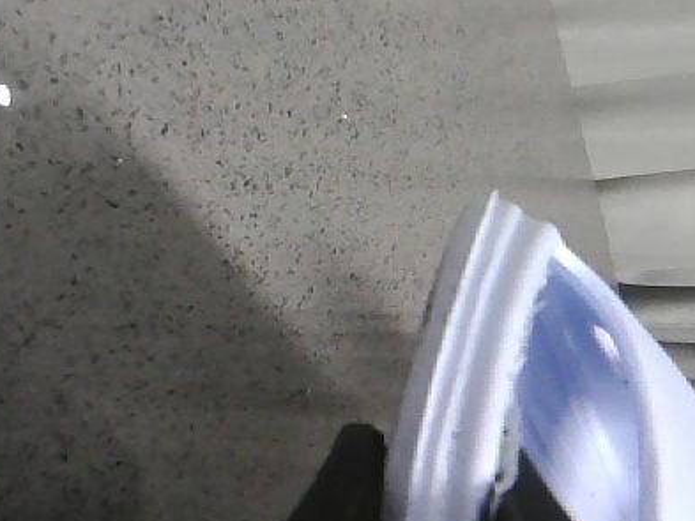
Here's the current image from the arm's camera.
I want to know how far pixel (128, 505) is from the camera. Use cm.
Roughly 23.8 centimeters.
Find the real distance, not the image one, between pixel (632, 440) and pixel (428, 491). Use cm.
That's roughly 7.7 centimeters.
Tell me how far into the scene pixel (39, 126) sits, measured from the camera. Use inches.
It's about 8.2 inches away.
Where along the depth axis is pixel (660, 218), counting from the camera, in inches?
Close to 33.3 inches.
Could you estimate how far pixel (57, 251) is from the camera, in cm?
Depth: 21.5 centimeters.
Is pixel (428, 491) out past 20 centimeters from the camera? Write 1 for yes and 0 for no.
0
